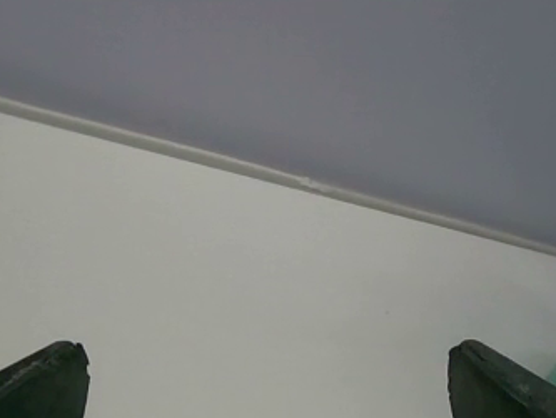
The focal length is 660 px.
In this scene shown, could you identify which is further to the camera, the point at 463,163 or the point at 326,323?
the point at 463,163

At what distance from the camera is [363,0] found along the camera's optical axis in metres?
0.713

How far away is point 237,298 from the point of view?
0.621 metres

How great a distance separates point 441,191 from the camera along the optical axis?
904 millimetres

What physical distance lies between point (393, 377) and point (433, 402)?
0.047m

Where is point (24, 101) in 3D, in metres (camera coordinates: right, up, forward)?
(-0.272, 0.114, 0.719)

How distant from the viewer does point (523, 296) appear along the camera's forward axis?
33.63 inches

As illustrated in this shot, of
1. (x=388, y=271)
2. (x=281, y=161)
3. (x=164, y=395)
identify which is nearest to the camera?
(x=164, y=395)

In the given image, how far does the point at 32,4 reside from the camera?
66.0cm

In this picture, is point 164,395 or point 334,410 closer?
point 164,395

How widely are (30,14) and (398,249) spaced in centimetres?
48.0

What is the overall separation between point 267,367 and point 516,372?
18.50 inches

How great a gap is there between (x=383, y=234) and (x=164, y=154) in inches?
11.17

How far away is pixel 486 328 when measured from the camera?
0.763 metres

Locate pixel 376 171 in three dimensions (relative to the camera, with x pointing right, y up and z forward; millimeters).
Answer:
(129, 47, 861)

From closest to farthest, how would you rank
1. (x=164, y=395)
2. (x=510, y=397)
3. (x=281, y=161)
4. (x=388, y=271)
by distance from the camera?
(x=510, y=397) → (x=164, y=395) → (x=388, y=271) → (x=281, y=161)

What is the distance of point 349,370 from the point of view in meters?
0.610

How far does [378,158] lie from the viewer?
0.850 meters

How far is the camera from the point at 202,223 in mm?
686

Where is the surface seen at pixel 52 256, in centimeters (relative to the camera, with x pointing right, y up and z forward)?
(-19.4, -4.2, 56.6)

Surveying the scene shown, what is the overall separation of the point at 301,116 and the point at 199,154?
129mm

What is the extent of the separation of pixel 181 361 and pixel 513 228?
62.7 centimetres

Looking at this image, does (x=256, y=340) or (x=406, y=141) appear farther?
(x=406, y=141)
